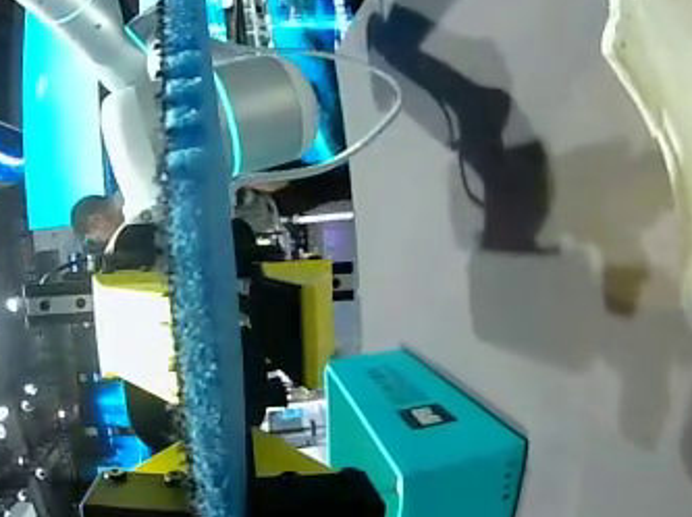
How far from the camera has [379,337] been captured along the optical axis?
883 millimetres

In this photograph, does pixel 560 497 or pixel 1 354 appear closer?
pixel 560 497

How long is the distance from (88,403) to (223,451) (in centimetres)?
650.1

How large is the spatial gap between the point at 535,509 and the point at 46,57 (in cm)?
278.9

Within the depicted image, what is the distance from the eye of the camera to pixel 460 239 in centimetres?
53.0

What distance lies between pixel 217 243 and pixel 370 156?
2.571ft

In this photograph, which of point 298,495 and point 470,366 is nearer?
point 298,495

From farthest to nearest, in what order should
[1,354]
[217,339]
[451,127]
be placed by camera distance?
[1,354]
[451,127]
[217,339]

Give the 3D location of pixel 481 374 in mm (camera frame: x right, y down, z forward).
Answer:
(164, 134, 492)

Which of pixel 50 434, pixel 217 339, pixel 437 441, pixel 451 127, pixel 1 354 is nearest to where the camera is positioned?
pixel 217 339

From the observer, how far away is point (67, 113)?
6.434ft

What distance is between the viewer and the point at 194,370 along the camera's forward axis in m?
0.06

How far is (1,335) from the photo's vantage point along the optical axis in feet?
13.52

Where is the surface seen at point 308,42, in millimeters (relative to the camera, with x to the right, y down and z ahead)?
(-167, -1239, 2310)

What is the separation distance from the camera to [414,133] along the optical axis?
0.62m

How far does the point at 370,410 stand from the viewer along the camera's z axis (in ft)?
1.68

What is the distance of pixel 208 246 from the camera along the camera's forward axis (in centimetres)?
6.1

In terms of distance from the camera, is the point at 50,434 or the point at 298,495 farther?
the point at 50,434

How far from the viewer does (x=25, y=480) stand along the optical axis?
4.07m

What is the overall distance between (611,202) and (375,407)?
36.1cm

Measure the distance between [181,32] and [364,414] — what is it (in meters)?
0.49

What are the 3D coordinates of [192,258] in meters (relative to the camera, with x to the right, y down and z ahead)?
(-0.022, 0.000, 0.060)

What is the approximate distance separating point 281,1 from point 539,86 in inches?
94.27
